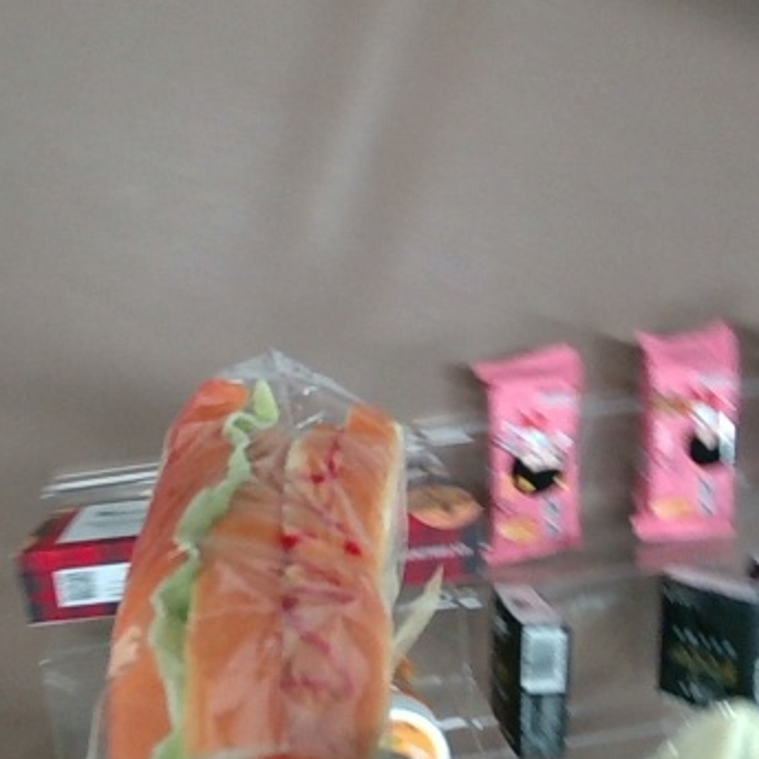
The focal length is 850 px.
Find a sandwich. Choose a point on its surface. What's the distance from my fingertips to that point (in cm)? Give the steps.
Where the fingertips would meet: pixel (265, 705), depth: about 15.5 cm
Sandwich: pixel (248, 700), depth: about 11.1 cm
Ahead = object depth - fingertip depth = 11.1 - 15.5 = -4.4 cm
Right of the fingertips: about 0.0 cm
Down from the fingertips: about -1.6 cm
Distance = sqrt(ahead^2 + right^2 + down^2) = sqrt((-4.4)^2 + 0.0^2 + (-1.6)^2) = 4.7 cm
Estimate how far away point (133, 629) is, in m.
0.130
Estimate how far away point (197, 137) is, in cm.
51.6
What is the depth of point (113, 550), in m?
0.433
